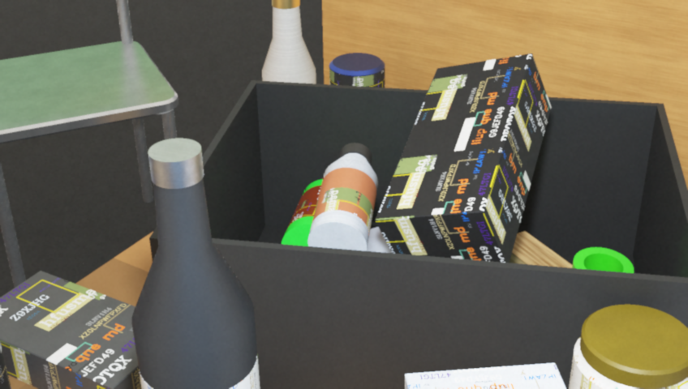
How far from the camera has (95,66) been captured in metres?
2.282

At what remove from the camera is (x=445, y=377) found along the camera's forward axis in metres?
0.573

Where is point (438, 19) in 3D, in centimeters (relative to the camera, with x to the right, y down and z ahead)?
(11.3, -21.1, 115.4)

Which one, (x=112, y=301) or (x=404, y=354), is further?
(x=112, y=301)

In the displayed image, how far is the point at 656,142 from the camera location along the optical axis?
0.887 meters

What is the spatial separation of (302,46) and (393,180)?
0.318 m

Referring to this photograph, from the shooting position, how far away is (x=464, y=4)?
1.126 m

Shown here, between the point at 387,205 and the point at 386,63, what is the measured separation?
1.626 feet

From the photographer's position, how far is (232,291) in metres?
0.585

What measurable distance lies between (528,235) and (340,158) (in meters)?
0.184

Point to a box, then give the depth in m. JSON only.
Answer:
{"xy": [468, 162], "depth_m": 0.758}

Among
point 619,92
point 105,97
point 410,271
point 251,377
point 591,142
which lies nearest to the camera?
point 251,377

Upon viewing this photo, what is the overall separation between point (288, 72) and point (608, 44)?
1.155 ft

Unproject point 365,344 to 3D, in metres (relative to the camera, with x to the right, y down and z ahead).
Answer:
(0.016, 0.113, 0.725)

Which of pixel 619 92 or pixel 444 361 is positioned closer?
pixel 444 361

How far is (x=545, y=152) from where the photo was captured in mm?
944

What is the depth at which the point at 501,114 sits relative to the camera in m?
0.787

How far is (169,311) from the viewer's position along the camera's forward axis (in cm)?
56.9
